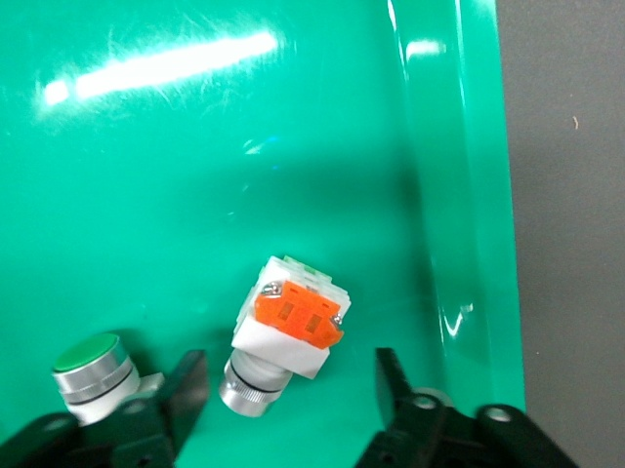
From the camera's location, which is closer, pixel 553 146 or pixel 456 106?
pixel 456 106

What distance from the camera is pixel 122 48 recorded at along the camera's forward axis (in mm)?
139

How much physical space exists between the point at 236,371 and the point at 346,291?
59mm

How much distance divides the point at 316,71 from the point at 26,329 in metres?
0.167

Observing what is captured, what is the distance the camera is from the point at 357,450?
0.200 meters

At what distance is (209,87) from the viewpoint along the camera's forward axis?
145mm

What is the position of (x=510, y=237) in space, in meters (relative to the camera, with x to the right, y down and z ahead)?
(0.072, 0.000, 0.139)

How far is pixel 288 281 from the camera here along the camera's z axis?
0.142 meters

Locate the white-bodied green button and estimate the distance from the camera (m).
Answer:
[286,331], 0.145 m

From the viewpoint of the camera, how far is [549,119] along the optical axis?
15.9 centimetres

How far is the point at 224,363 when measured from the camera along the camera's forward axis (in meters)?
0.179

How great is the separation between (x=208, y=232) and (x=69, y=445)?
8.6 centimetres

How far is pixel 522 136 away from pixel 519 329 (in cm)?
8.1

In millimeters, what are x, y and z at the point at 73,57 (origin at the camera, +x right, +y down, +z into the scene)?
(-89, -67, 139)

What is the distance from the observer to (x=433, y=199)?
15.5 centimetres

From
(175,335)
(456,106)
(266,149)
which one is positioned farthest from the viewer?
(175,335)

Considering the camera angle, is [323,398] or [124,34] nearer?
[124,34]

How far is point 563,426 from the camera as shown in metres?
0.206
